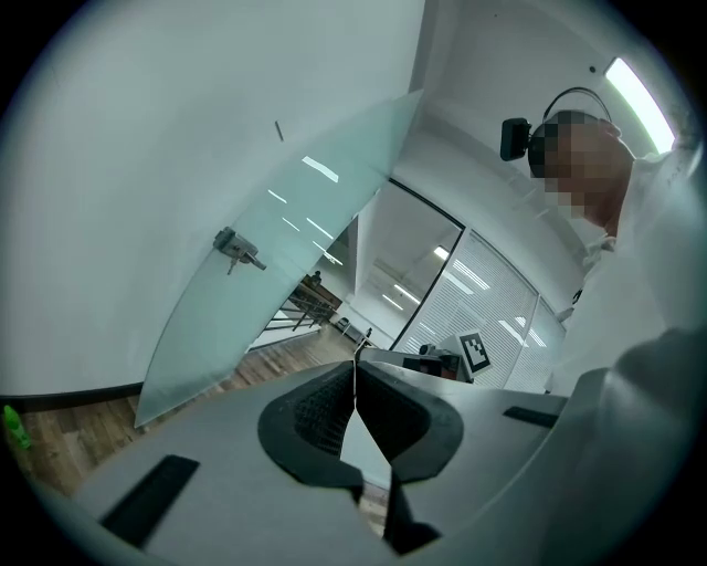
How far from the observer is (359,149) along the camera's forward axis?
0.763m

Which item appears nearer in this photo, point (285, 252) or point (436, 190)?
point (285, 252)

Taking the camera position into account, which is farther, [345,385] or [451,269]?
[451,269]

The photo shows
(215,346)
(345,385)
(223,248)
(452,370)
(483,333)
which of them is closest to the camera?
(345,385)

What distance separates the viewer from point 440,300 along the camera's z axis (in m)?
1.219

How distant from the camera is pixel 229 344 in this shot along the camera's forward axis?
86.3 centimetres

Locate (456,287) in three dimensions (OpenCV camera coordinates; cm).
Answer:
(86.7, 5.4, 124.5)

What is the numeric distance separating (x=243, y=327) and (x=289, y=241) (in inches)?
24.53

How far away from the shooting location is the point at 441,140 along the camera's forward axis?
1.481 m

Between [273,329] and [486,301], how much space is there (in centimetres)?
259.5

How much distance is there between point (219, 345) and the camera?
0.764 m

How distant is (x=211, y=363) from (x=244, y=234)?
852mm

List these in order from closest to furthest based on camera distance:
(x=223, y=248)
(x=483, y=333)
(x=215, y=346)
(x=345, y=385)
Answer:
(x=345, y=385) → (x=223, y=248) → (x=215, y=346) → (x=483, y=333)

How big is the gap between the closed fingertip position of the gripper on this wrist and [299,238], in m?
0.889

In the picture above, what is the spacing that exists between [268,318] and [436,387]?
1.373 metres

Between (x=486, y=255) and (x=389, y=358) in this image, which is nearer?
(x=389, y=358)

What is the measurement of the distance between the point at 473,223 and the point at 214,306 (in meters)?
1.961

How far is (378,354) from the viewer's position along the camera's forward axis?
19.1 cm

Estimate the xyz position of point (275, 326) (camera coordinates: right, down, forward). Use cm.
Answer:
(-112.5, 67.0, 230.4)

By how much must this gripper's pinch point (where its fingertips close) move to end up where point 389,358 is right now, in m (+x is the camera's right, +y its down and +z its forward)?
(0.037, 0.039, 0.076)

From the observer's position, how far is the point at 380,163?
1.080 meters

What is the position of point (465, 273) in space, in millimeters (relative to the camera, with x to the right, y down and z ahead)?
(974, -68, 1267)

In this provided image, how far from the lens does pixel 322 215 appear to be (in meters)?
0.936

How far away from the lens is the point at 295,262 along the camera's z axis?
104.4 cm

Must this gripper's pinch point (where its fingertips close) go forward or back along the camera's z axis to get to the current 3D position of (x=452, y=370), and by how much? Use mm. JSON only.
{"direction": "forward", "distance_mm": 66}

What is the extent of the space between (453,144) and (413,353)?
2319 millimetres

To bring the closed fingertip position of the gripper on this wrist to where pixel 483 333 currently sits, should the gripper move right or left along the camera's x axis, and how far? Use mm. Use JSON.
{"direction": "right", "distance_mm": 1109}
